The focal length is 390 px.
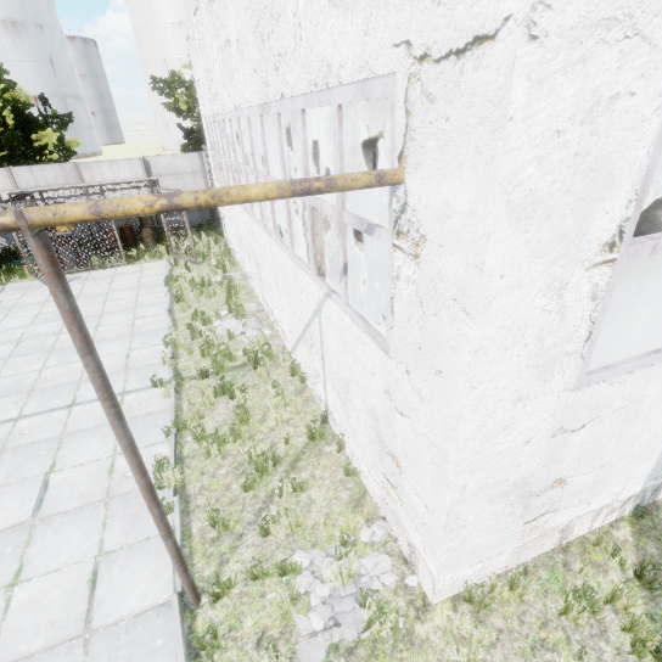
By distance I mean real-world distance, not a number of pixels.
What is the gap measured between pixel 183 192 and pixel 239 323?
828 cm

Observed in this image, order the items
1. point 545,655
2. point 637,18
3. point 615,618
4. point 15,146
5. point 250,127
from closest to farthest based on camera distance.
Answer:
1. point 637,18
2. point 545,655
3. point 615,618
4. point 250,127
5. point 15,146

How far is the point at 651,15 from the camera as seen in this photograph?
2.15 m

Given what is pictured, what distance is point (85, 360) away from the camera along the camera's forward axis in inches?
113

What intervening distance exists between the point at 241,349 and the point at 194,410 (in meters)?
2.51

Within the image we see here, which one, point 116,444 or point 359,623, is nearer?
point 359,623

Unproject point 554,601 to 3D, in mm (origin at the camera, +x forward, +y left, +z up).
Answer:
(4355, -2581, -3138)

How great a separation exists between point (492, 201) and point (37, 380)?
1058cm

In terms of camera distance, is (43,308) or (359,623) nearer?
(359,623)

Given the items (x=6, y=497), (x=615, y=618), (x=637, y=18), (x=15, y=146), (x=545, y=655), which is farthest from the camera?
(x=15, y=146)

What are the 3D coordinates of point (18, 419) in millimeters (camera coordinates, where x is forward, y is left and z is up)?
(7854, 6384, -1819)

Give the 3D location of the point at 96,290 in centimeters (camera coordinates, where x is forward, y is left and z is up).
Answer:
(1426, 854, 145)

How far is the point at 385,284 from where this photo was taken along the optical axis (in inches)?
512

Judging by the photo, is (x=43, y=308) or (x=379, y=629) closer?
(x=379, y=629)

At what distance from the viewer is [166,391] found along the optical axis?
26.7 feet

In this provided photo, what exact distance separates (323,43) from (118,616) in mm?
6720

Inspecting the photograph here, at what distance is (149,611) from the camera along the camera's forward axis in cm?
448

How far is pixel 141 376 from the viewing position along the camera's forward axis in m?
9.02

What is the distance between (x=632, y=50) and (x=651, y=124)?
50 cm

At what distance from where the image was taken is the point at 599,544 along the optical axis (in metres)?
4.88

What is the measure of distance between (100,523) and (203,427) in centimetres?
208

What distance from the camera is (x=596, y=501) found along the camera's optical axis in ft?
15.6

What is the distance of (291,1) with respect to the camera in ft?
15.2
